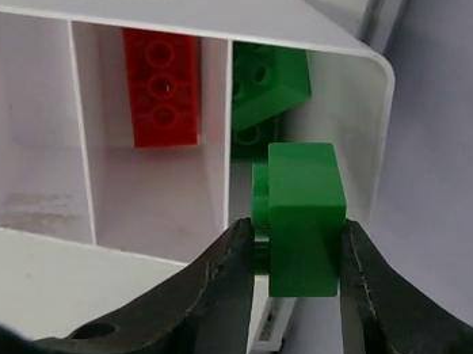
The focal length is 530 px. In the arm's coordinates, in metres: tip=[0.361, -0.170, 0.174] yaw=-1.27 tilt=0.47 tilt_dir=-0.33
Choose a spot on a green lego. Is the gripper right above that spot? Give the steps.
Green lego: at (300, 204)
Where the gripper would land: (296, 230)
Offset right in the image ≈ -0.002 m
Offset up in the image ≈ 0.015 m
Image right, in the arm's axes = (cos(yaw), sin(yaw)) = (cos(-1.27), sin(-1.27)) = (0.296, -0.955)
Image up, in the arm's axes = (-sin(yaw), cos(yaw)) = (0.955, 0.296)
Move = offset right · image right + offset up · image up = -0.002 · (0.296, -0.955) + 0.015 · (0.955, 0.296) = (0.014, 0.006) m
Goal = tip + move = (0.361, -0.170) + (0.014, 0.006) = (0.375, -0.164) m
Length of the move = √(0.014² + 0.006²) = 0.015 m
Lined up (within 0.02 m)? 0.015 < 0.02, so yes
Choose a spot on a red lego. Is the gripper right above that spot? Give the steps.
Red lego: at (161, 59)
Where the gripper would land: (296, 230)
Offset right in the image ≈ -0.032 m
Offset up in the image ≈ 0.010 m
Image right, in the arm's axes = (cos(yaw), sin(yaw)) = (cos(-1.27), sin(-1.27)) = (0.296, -0.955)
Image up, in the arm's axes = (-sin(yaw), cos(yaw)) = (0.955, 0.296)
Move = offset right · image right + offset up · image up = -0.032 · (0.296, -0.955) + 0.010 · (0.955, 0.296) = (0.000, 0.034) m
Goal = tip + move = (0.361, -0.170) + (0.000, 0.034) = (0.361, -0.136) m
Length of the move = √(0.000² + 0.034²) = 0.034 m
Lined up (within 0.02 m)? 0.034 ≥ 0.02, so no
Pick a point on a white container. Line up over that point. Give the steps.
White container: at (31, 50)
Where the gripper would land: (296, 230)
Offset right in the image ≈ -0.093 m
Offset up in the image ≈ 0.014 m
Image right, in the arm's axes = (cos(yaw), sin(yaw)) = (cos(-1.27), sin(-1.27)) = (0.296, -0.955)
Image up, in the arm's axes = (-sin(yaw), cos(yaw)) = (0.955, 0.296)
Move = offset right · image right + offset up · image up = -0.093 · (0.296, -0.955) + 0.014 · (0.955, 0.296) = (-0.014, 0.093) m
Goal = tip + move = (0.361, -0.170) + (-0.014, 0.093) = (0.347, -0.077) m
Length of the move = √((-0.014)² + 0.093²) = 0.094 m
Lined up already (within 0.02 m)? 0.094 ≥ 0.02, so no
